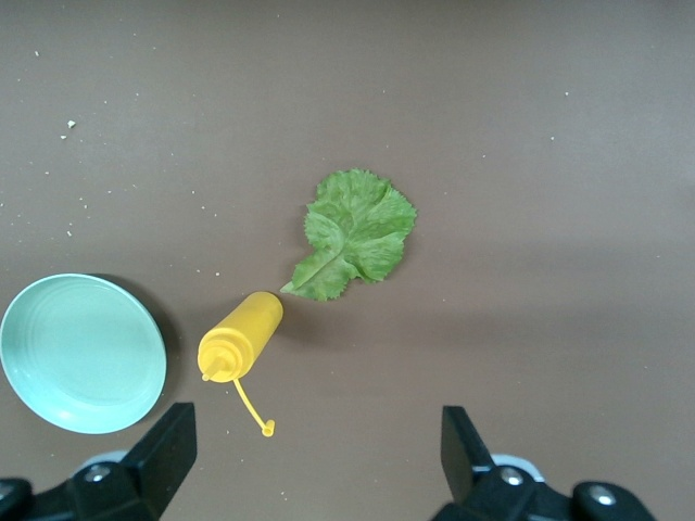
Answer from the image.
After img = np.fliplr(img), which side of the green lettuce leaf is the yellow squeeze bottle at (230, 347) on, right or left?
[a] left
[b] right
[b]
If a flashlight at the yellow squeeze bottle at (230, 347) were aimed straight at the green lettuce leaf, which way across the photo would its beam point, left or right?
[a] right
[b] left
[a]
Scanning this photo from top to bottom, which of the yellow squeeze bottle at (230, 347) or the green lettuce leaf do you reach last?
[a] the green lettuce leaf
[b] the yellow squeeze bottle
[b]
